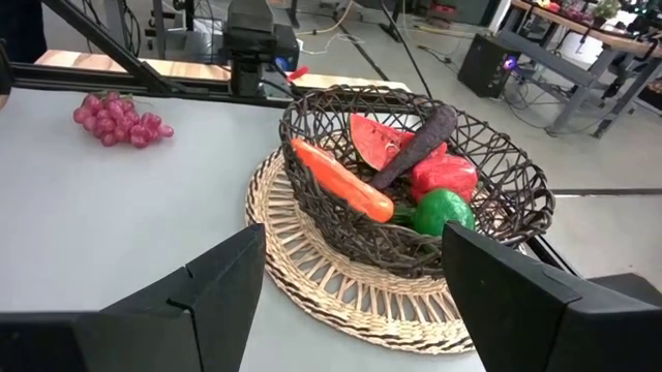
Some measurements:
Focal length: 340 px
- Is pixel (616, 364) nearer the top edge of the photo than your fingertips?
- No.
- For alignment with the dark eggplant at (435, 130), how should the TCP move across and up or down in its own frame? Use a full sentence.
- Aligning the claw with the dark eggplant at (435, 130) in the gripper frame takes 12.8 centimeters right and 3.5 centimeters down.
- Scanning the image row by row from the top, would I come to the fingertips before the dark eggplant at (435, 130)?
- No.
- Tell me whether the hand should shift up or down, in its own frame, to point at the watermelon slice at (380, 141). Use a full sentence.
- For pointing at the watermelon slice at (380, 141), the required vertical shift in the gripper frame is down.
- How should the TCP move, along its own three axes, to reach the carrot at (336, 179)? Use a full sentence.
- Measured from the fingertips in the end effector's frame, the carrot at (336, 179) lies 0.3 centimeters left, 6.2 centimeters down and 22.7 centimeters forward.
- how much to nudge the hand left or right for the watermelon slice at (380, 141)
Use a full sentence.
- I need to move sideways to line up with the watermelon slice at (380, 141), and the move is 6.0 centimeters right.
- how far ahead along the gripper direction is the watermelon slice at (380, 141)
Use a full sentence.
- The along-axis distance from the fingertips to the watermelon slice at (380, 141) works out to 36.3 centimeters.
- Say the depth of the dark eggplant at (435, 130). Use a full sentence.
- In this image, the depth of the dark eggplant at (435, 130) is roughly 43.7 centimeters.
